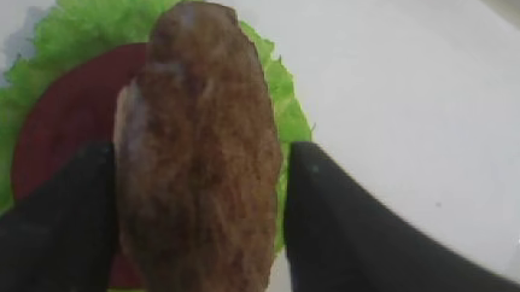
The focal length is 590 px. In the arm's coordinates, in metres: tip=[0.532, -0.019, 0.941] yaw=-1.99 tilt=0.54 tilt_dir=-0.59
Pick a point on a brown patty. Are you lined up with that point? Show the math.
Brown patty: at (198, 180)
Where the gripper would land: (203, 186)
Gap right in the image ≈ -0.003 m
Gap up in the image ≈ 0.002 m
Image right, in the arm's axes = (cos(yaw), sin(yaw)) = (cos(-1.99), sin(-1.99)) = (-0.407, -0.913)
Image up, in the arm's axes = (-sin(yaw), cos(yaw)) = (0.913, -0.407)
Move = gap right · image right + gap up · image up = -0.003 · (-0.407, -0.913) + 0.002 · (0.913, -0.407) = (0.003, 0.002) m
Target = tip + move = (0.532, -0.019) + (0.003, 0.002) = (0.535, -0.017) m
Length of the move = √(0.003² + 0.002²) = 0.004 m
Lined up (within 0.02 m)? 0.004 < 0.02, so yes
